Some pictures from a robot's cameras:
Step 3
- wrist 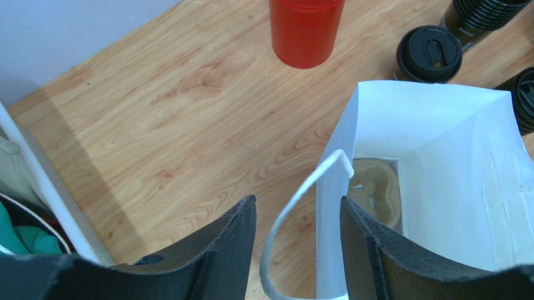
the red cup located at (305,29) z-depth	40.4 cm
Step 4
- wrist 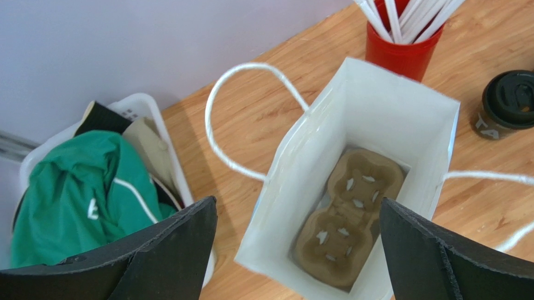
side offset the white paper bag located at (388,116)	10.1 cm to the right
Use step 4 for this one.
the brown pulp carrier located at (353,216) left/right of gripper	right
